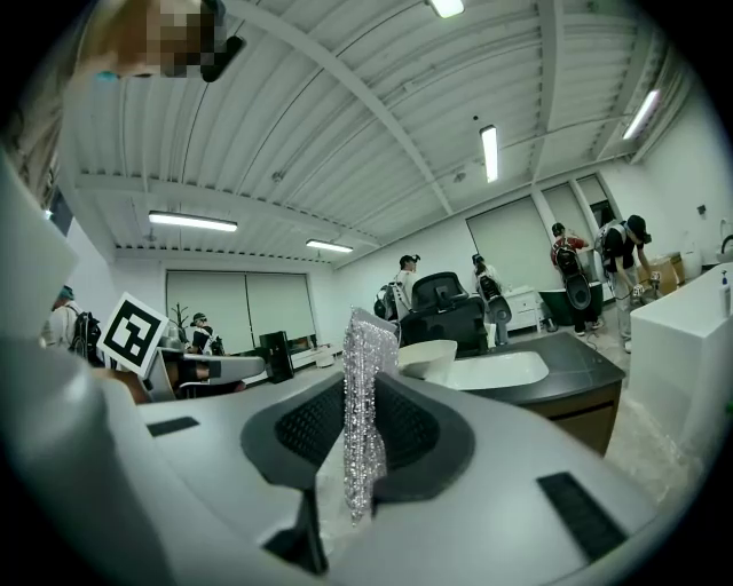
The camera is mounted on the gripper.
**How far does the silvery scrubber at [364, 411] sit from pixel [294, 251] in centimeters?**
Best guess: 449cm.

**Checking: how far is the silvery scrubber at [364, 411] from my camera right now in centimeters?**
The camera is 9cm from the silvery scrubber at [364, 411].

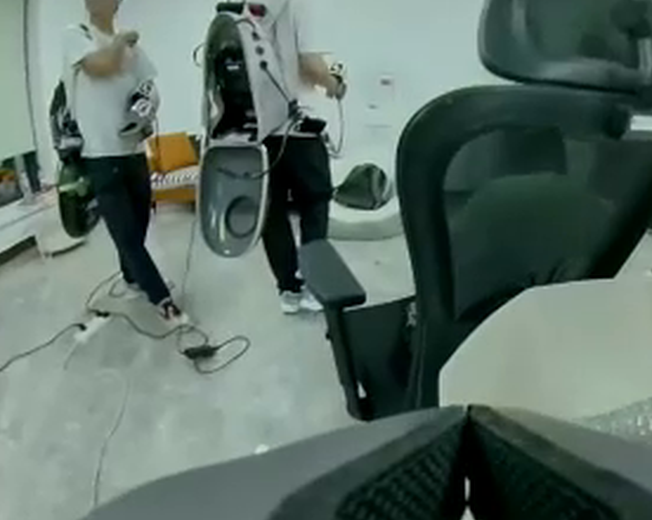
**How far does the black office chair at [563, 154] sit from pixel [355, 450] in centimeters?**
Best guess: 36cm.

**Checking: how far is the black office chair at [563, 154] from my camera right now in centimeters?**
The camera is 31cm from the black office chair at [563, 154].

